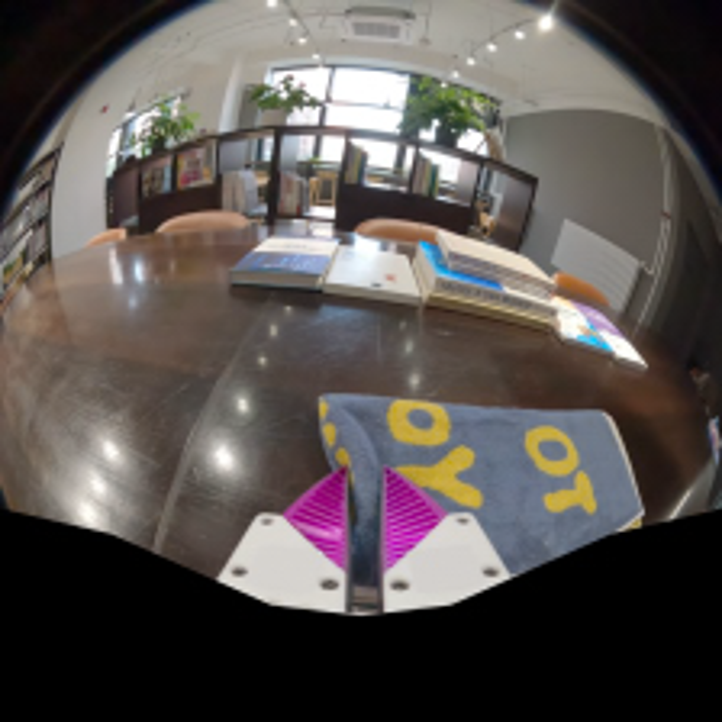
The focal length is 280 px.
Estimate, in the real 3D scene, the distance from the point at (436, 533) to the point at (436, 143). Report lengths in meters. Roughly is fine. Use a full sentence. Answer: Measured in 3D, the distance from the point at (436, 533) to the point at (436, 143) is 1.70 m.
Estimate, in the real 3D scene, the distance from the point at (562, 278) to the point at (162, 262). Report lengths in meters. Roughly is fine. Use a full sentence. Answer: Measured in 3D, the distance from the point at (562, 278) to the point at (162, 262) is 1.23 m.
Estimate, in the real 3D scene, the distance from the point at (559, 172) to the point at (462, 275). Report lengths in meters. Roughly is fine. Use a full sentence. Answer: Measured in 3D, the distance from the point at (559, 172) to the point at (462, 275) is 4.18 m.
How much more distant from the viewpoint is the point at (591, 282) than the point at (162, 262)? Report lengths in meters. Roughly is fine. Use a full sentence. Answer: The extra depth of the point at (591, 282) over the point at (162, 262) is 1.70 m.
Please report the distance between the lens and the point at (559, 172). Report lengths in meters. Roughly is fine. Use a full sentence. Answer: The distance from the camera to the point at (559, 172) is 2.48 m.
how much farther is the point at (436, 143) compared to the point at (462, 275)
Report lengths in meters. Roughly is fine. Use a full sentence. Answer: From the camera, the point at (436, 143) is more distant than the point at (462, 275) by 0.74 m.
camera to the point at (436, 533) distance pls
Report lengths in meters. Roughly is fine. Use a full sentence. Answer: Along the camera's viewing axis, the point at (436, 533) is 0.09 m out.
